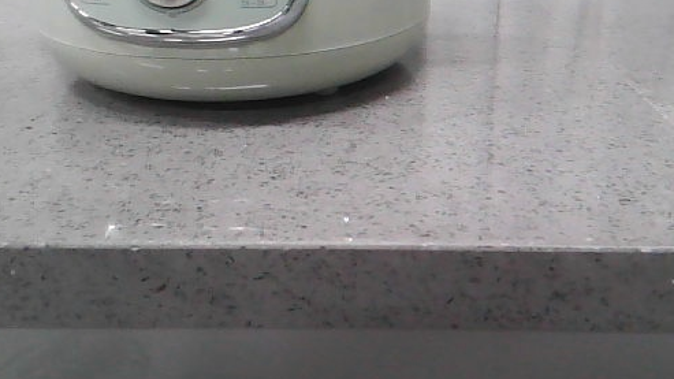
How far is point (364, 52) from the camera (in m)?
0.36
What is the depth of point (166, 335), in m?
0.29
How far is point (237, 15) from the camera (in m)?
0.32
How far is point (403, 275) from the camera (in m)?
0.26
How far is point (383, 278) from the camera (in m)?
0.26
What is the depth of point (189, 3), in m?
0.31
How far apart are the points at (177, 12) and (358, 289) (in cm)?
15.5
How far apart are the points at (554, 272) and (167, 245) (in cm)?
14.7
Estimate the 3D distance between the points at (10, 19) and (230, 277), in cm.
75.9
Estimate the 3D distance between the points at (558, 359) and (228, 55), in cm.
20.8
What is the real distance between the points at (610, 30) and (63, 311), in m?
0.77
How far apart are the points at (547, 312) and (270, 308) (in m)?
0.11
